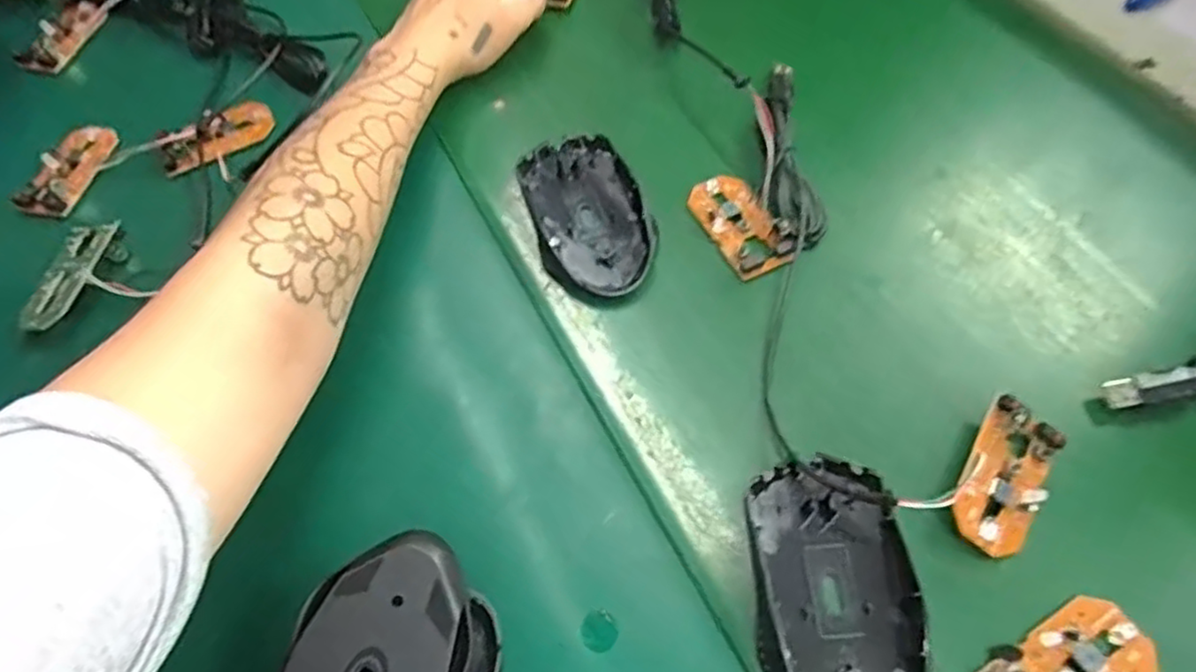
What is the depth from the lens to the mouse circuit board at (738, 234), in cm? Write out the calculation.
Edge pixels: (702, 180), (773, 271)
Real span across the line of sight ≈ 6.4 cm
Span in pixels = √((773 - 702)² + (271 - 180)²) = 115 px
Focal length ≈ 680 px
Depth = focal length × real span / span in pixels = 680 × 6.4 / 115 = 37.8 cm
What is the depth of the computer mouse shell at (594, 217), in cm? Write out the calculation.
Edge pixels: (566, 139), (617, 299)
Real span across the line of sight ≈ 9.6 cm
Span in pixels = √((617 - 566)² + (299 - 139)²) = 168 px
Depth = focal length × real span / span in pixels = 680 × 9.6 / 168 = 38.9 cm
